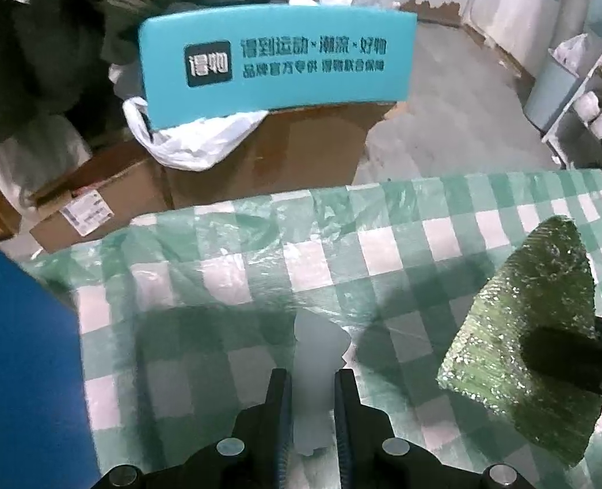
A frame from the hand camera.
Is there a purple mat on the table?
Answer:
No, there isn't one.
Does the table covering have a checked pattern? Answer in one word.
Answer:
Yes
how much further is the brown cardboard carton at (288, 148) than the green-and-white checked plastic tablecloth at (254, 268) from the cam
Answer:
~26 cm
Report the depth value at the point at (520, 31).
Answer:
~116 cm
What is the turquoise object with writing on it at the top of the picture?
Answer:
A box
